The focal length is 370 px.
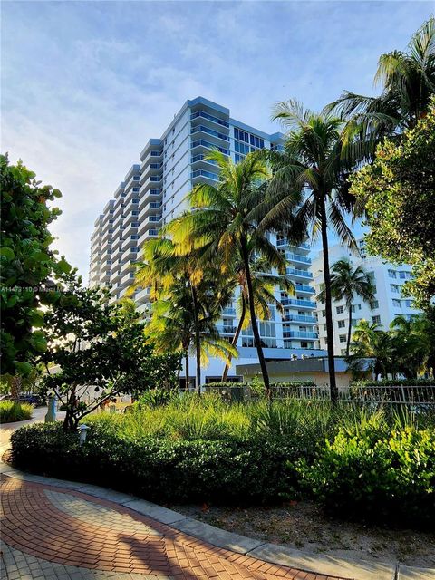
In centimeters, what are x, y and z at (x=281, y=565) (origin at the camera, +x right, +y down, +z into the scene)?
(66, 284, 379)

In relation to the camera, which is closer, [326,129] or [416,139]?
[416,139]

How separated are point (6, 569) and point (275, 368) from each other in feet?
85.2

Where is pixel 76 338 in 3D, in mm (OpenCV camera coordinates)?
(-3582, 1232, 9328)

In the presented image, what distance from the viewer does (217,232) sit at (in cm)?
1762

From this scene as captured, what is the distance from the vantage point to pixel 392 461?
482cm

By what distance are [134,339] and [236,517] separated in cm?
524

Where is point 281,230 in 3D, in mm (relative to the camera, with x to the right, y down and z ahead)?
(2747, -2552, 15781)

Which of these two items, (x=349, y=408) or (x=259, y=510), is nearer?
(x=259, y=510)

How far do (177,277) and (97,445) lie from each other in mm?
17989

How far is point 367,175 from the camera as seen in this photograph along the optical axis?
28.8 ft

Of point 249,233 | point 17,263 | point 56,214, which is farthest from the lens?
point 249,233

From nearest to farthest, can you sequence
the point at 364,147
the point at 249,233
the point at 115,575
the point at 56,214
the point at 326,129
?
1. the point at 115,575
2. the point at 56,214
3. the point at 364,147
4. the point at 326,129
5. the point at 249,233

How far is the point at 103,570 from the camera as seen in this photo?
3.73 m

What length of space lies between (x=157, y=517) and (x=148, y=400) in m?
7.92

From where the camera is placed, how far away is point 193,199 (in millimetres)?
16750

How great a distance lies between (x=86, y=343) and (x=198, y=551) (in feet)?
22.3

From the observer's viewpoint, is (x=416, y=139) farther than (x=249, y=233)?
No

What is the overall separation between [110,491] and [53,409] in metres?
9.45

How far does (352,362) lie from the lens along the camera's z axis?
88.4 feet

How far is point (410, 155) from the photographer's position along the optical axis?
24.7 feet

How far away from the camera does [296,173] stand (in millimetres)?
13883

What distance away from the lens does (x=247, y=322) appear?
26344 mm
